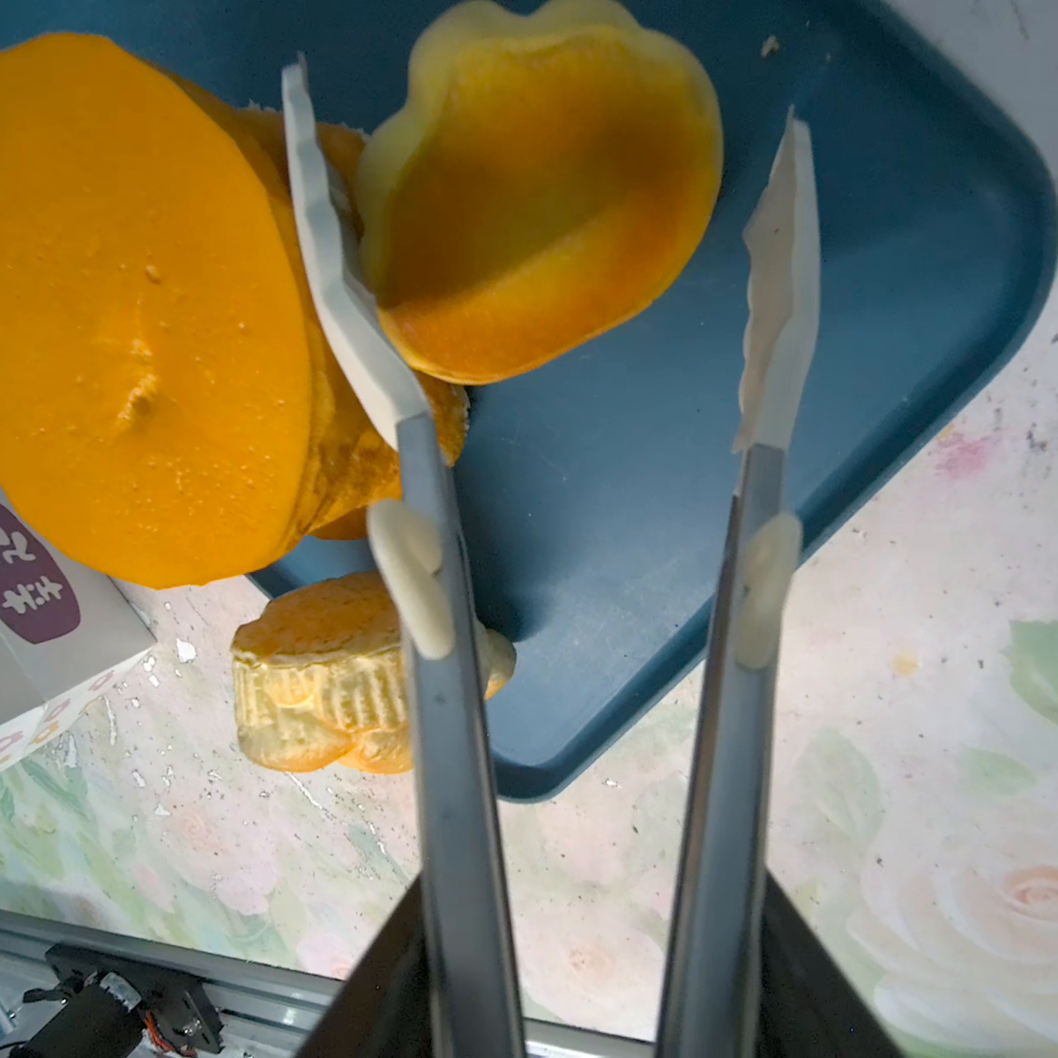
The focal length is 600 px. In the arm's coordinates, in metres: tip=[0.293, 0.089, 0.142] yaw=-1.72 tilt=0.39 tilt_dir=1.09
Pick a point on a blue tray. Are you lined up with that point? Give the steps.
Blue tray: at (596, 472)
Where the gripper would land: (711, 586)
Gap right in the image ≈ -0.041 m
Gap up in the image ≈ 0.035 m
Image right, in the arm's axes = (cos(yaw), sin(yaw)) = (cos(-1.72), sin(-1.72)) = (-0.149, -0.989)
Image up, in the arm's axes = (-sin(yaw), cos(yaw)) = (0.989, -0.149)
Move = gap right * image right + gap up * image up = -0.041 * (-0.149, -0.989) + 0.035 * (0.989, -0.149) = (0.041, 0.035) m
Goal = tip + move = (0.293, 0.089) + (0.041, 0.035) = (0.334, 0.124) m
Length of the move = sqrt(0.041^2 + 0.035^2) = 0.054 m
Lined up (within 0.02 m)? 0.054 >= 0.02, so no
